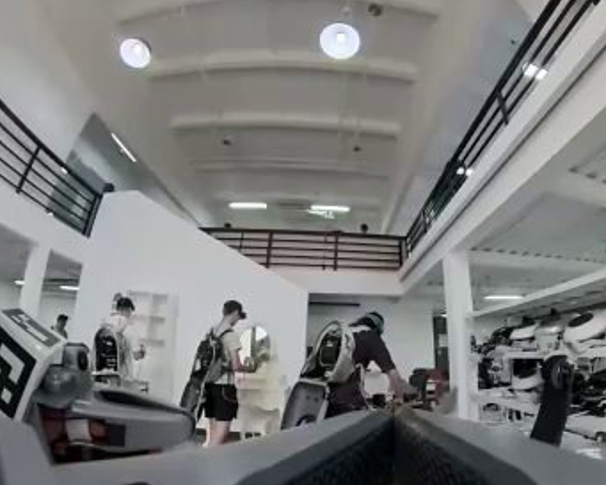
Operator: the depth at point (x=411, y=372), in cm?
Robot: about 520 cm
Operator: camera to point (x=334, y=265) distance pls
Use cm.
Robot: about 549 cm
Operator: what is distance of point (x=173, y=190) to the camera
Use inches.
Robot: about 296 in
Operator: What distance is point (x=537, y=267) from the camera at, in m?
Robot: about 3.04 m
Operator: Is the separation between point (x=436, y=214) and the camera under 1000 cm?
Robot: yes
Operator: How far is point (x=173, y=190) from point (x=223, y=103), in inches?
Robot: about 109 in
